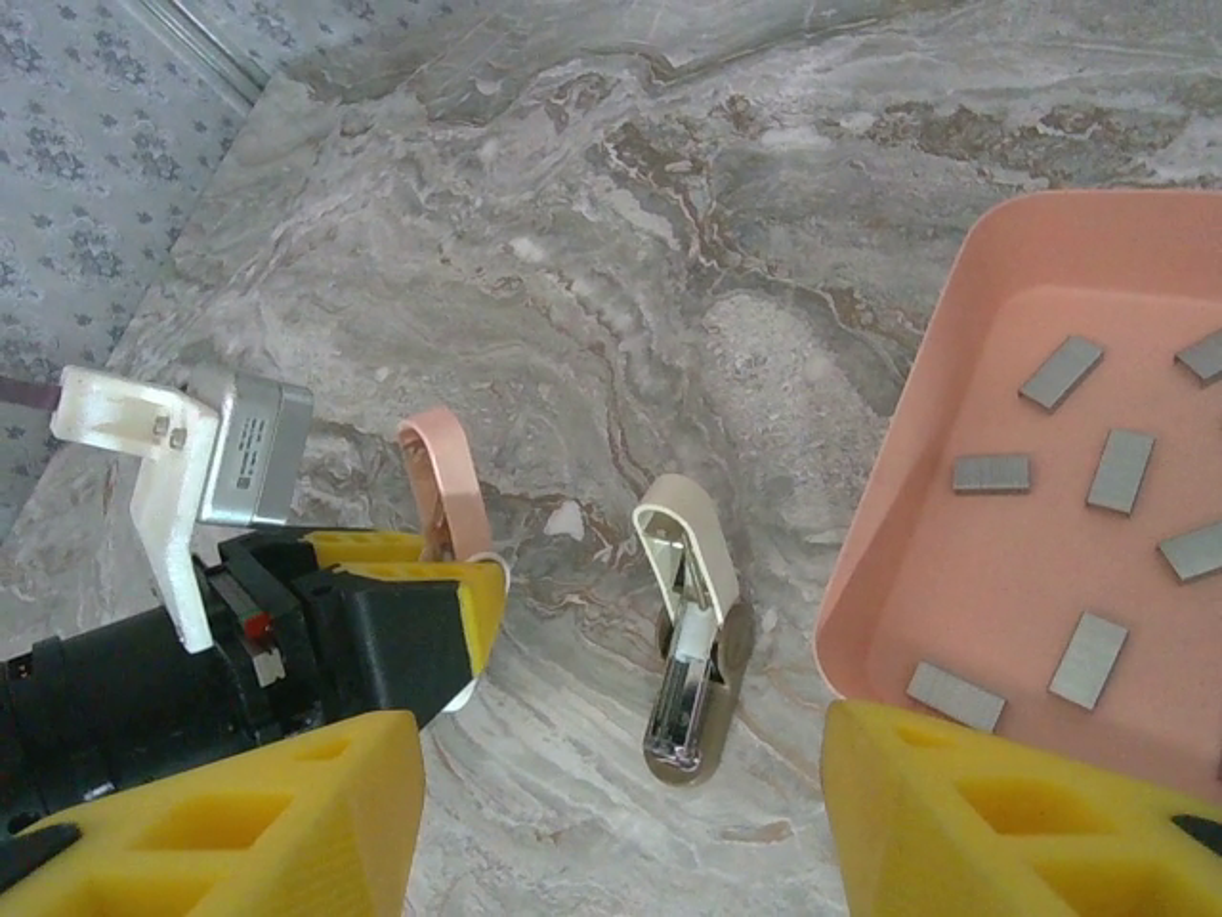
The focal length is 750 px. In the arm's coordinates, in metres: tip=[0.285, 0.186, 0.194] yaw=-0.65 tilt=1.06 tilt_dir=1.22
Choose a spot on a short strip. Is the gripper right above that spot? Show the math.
Short strip: at (1079, 354)
Spot straight below the gripper: (892, 835)
Error right in the picture ≈ 0.093 m
Error up in the picture ≈ 0.142 m
Picture right, in the arm's axes = (cos(yaw), sin(yaw)) = (cos(-0.65), sin(-0.65)) = (0.796, -0.605)
Picture up, in the arm's axes = (-sin(yaw), cos(yaw)) = (0.605, 0.796)
Move = error right × picture right + error up × picture up = 0.093 × (0.796, -0.605) + 0.142 × (0.605, 0.796) = (0.160, 0.057) m
Target = tip + move = (0.285, 0.186) + (0.160, 0.057) = (0.445, 0.243) m
Length of the move = √(0.160² + 0.057²) = 0.170 m
Lined up (within 0.02 m)? 0.170 ≥ 0.02, so no
